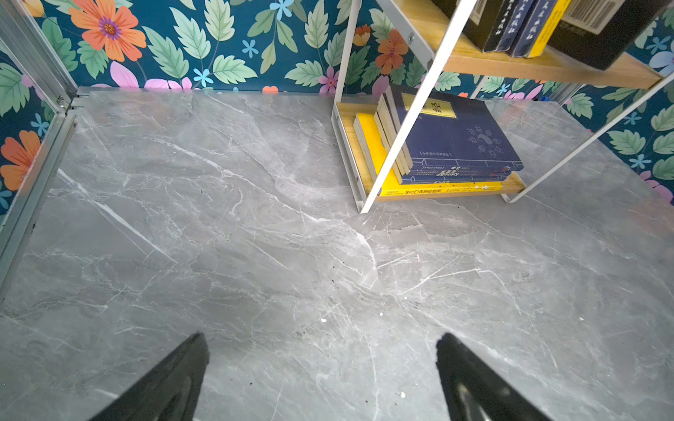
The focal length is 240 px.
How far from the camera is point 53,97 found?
371mm

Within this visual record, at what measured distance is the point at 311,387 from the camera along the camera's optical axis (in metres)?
0.23

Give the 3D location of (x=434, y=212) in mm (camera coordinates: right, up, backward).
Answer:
(173, 0, -376)

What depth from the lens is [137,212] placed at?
0.953 feet

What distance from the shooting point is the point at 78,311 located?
228 mm

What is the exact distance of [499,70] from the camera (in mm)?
200

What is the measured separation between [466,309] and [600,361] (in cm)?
17.7

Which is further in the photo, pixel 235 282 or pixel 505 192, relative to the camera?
pixel 505 192

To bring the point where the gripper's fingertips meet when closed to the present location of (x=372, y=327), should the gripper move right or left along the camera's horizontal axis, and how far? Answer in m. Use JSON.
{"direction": "right", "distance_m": 0.052}

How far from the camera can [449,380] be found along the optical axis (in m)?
0.08

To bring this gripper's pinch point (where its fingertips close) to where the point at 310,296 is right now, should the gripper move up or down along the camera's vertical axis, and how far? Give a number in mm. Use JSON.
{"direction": "down", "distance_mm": 42}

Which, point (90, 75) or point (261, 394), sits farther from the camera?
point (90, 75)

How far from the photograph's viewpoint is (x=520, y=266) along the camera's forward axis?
34.8cm

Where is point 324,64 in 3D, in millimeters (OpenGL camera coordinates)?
(-3, 275, -469)

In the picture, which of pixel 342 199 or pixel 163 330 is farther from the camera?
pixel 342 199

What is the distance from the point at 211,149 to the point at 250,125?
0.272ft

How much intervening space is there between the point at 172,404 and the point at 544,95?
101.5 cm

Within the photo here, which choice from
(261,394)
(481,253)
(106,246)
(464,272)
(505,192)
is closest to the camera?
(261,394)

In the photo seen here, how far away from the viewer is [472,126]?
360 mm

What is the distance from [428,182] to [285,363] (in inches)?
10.94

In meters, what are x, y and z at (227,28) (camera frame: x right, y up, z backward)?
(-0.163, 0.285, -0.391)

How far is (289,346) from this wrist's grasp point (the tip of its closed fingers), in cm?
17.2

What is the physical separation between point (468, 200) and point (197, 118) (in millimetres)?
479

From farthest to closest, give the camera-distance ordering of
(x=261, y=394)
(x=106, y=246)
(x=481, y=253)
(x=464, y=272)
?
(x=481, y=253), (x=464, y=272), (x=106, y=246), (x=261, y=394)

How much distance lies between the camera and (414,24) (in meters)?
0.20

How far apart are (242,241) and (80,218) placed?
18.7 cm

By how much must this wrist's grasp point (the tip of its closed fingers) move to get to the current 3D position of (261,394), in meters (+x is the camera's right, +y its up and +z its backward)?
(-0.060, -0.109, -0.124)
